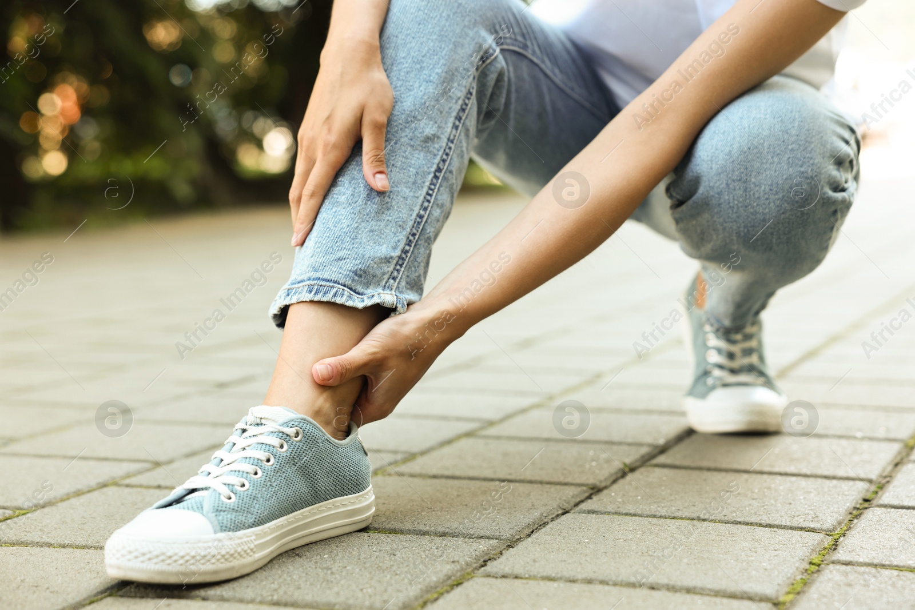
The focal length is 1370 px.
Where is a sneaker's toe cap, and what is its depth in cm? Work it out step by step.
Location: (736, 410)
Edge pixels: (686, 413), (784, 407)
Size in the image = √((784 - 686)² + (413 - 407)²) = 98 px
True size ≈ 10.4 cm
Depth = focal length · true size / size in the image = 1370 · 10.4 / 98 = 145.4 cm
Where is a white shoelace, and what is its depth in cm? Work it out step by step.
Location: (240, 453)
Edge pixels: (182, 498), (297, 427)
Size in the image = √((297 - 182)² + (498 - 427)²) = 135 px
True size ≈ 10.8 cm
Depth = focal length · true size / size in the image = 1370 · 10.8 / 135 = 109.6 cm
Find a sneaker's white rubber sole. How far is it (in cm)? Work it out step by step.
Location: (231, 544)
Edge pixels: (109, 571), (374, 511)
Size in the image = √((374 - 109)² + (571 - 511)²) = 272 px
True size ≈ 20.5 cm
Depth = focal length · true size / size in the image = 1370 · 20.5 / 272 = 103.3 cm
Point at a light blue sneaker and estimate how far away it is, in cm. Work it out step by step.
Location: (250, 503)
Edge pixels: (107, 569), (363, 450)
Size in the image = √((363 - 107)² + (569 - 450)²) = 282 px
True size ≈ 22.3 cm
Depth = focal length · true size / size in the image = 1370 · 22.3 / 282 = 108.3 cm
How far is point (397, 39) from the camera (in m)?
1.201
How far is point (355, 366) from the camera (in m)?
1.100
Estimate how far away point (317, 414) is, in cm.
112.0
